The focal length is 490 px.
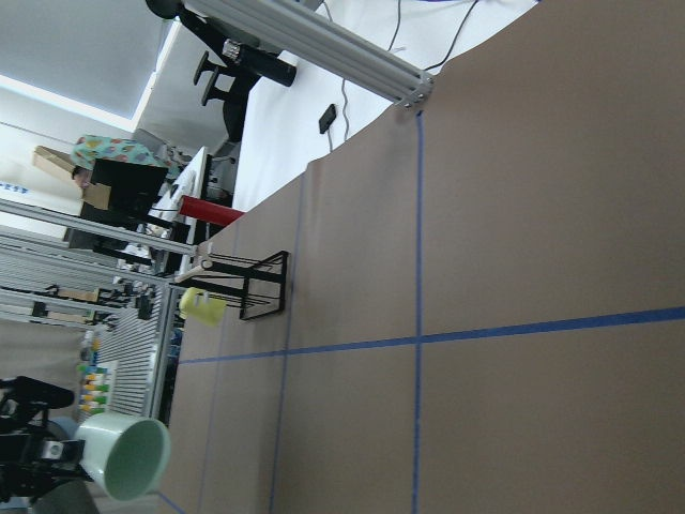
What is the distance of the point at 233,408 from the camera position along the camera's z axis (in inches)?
45.38

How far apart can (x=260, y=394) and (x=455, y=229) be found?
0.61 metres

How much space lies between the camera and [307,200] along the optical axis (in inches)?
41.64

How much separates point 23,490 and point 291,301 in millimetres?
567

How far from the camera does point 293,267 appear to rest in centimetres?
104.3

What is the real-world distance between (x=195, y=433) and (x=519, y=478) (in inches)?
42.00

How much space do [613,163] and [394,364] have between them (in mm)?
376

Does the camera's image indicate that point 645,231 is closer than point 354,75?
Yes

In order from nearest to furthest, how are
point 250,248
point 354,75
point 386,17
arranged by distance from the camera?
point 354,75 < point 386,17 < point 250,248

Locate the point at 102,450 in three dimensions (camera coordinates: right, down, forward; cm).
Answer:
(-24.4, 19.8, 50.0)

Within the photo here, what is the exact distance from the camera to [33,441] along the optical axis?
0.51m

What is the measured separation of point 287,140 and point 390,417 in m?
1.06

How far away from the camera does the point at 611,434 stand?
426 mm

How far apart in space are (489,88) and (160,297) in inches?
80.35

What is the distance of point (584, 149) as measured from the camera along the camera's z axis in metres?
0.51

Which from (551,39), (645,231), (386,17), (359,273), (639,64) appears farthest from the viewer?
(386,17)

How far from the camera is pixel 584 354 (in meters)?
0.46

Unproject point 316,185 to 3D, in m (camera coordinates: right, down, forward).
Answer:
(-0.056, -0.146, 1.037)

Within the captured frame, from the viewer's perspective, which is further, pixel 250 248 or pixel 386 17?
pixel 250 248

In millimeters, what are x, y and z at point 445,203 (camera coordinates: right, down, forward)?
(141, -70, 677)

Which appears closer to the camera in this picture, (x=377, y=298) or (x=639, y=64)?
(x=639, y=64)

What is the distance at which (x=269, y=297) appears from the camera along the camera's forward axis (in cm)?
111.0

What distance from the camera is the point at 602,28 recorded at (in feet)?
1.72
